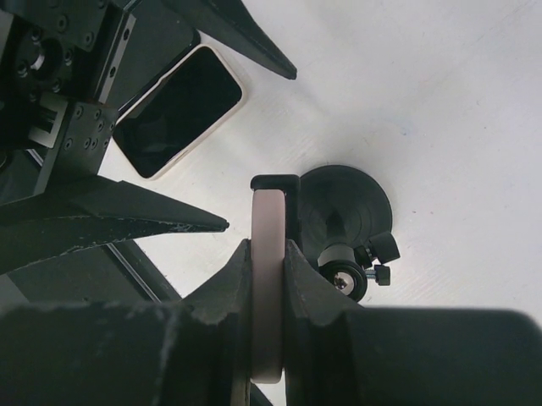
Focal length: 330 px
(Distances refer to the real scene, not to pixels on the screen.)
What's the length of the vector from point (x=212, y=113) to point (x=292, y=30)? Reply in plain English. Best guess: 11.4 cm.
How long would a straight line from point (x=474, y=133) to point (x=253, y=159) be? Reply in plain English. approx 21.5 cm
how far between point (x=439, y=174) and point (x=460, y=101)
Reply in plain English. My estimate is 7.0 cm.
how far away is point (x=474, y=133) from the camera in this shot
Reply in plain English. Close to 31.0 cm.
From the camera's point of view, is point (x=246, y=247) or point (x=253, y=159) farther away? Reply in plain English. It would be point (x=253, y=159).
